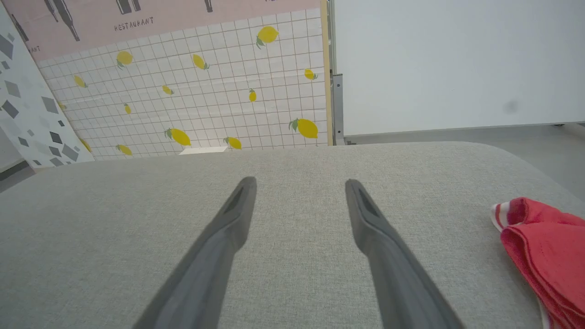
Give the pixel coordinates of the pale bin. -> I don't see the pale bin anywhere in the frame.
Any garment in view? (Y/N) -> Y
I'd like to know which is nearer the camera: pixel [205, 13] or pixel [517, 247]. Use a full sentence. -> Measured from the camera, the closer of pixel [205, 13] and pixel [517, 247] is pixel [517, 247].
